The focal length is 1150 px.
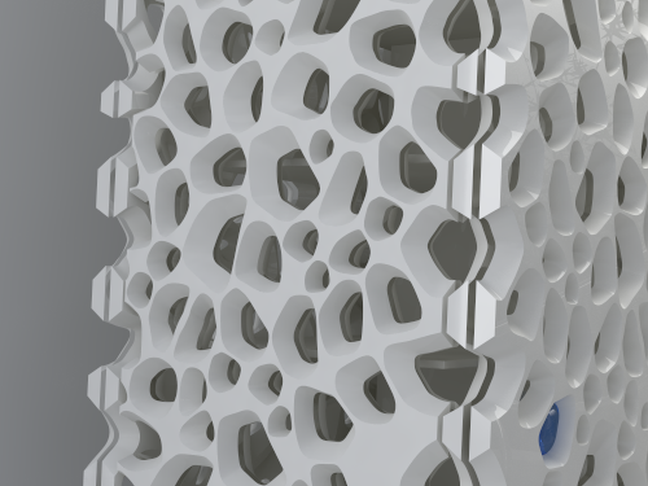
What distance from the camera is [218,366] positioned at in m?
2.91

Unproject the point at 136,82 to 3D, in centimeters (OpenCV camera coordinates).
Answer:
(-50, -43, 318)

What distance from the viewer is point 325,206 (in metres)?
2.71

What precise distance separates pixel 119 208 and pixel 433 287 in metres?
1.01

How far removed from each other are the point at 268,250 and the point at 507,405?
78cm

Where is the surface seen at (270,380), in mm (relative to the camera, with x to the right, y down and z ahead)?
(-135, 348, 2935)

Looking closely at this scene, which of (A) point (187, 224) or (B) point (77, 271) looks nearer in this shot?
(A) point (187, 224)

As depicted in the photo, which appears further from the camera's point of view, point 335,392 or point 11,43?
point 11,43

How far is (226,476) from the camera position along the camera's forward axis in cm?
287

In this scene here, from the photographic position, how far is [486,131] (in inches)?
102

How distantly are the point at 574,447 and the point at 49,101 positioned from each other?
249 cm

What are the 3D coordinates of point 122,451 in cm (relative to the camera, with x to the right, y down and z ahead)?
(-54, 56, 315)

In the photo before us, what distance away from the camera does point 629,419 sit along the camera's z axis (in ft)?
9.87

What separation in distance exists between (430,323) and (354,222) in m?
0.31

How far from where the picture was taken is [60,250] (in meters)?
4.37

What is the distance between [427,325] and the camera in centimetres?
251

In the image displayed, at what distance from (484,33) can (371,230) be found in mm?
511

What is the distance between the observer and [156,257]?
10.1ft

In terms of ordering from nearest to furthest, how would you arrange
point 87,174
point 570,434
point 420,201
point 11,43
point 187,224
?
point 420,201, point 570,434, point 187,224, point 11,43, point 87,174

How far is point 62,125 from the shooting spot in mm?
4375

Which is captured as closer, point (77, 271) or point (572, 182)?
point (572, 182)

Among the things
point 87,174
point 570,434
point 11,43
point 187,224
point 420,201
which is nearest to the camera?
point 420,201

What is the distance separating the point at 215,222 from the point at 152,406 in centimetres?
52
